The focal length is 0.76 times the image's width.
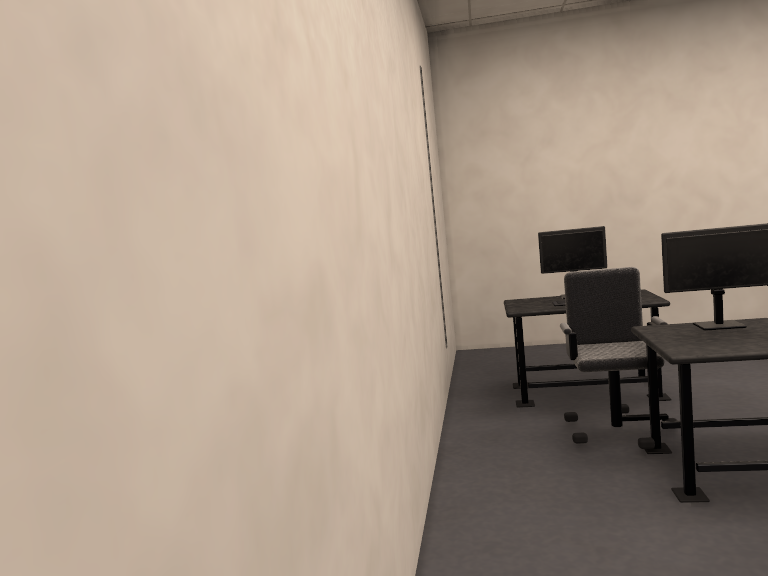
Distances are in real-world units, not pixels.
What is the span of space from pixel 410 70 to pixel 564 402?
2702mm

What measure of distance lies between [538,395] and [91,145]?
14.688 ft

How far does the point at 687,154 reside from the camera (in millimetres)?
5884

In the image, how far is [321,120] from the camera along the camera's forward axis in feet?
5.281

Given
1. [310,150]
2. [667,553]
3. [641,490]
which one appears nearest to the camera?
[310,150]

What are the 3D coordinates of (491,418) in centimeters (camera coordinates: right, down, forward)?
(78.8, 95.7, 430.9)

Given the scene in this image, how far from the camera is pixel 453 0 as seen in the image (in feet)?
17.316

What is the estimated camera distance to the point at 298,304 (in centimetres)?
128.7

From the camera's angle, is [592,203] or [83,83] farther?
[592,203]

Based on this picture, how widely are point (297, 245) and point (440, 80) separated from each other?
535.0 cm

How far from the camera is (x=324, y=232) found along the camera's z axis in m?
1.545

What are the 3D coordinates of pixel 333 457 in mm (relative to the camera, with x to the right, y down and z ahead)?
(-125, 420, 1456)

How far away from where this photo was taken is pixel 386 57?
2.972 m

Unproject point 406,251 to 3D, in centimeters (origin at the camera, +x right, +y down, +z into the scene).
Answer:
(11.9, -19.3, 311.5)

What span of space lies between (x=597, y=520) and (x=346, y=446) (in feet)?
5.880

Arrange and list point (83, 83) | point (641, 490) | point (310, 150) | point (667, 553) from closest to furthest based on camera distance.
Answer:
point (83, 83), point (310, 150), point (667, 553), point (641, 490)

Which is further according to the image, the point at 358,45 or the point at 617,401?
the point at 617,401

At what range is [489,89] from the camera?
6109 mm

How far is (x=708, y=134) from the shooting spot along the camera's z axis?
19.122ft

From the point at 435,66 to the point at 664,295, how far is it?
3376 millimetres

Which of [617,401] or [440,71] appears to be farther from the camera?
[440,71]

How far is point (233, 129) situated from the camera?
1019 mm

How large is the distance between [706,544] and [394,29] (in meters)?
3.044
